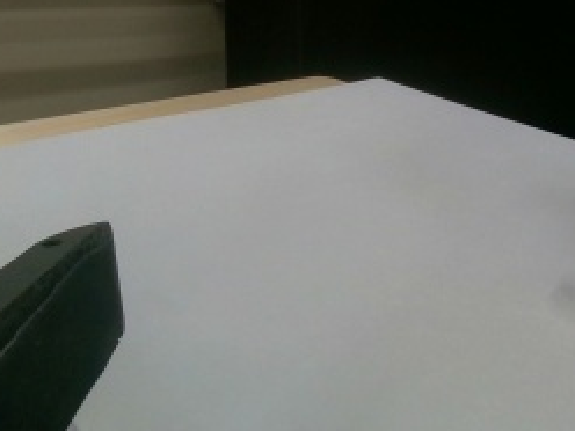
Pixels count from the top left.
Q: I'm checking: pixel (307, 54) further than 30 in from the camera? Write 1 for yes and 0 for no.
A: 1
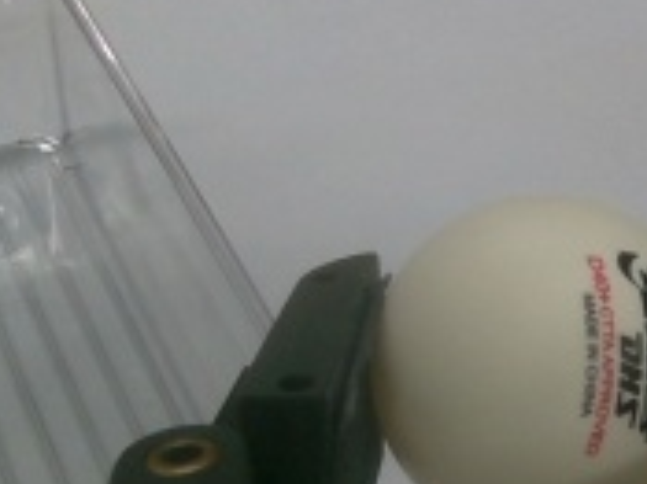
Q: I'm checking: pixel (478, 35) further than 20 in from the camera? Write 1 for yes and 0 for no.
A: 0
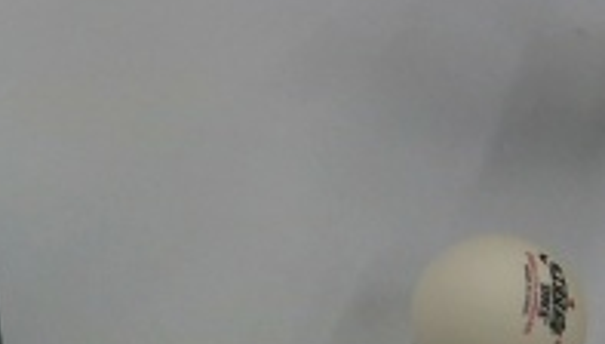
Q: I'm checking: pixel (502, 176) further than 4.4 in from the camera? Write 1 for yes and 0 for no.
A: 1
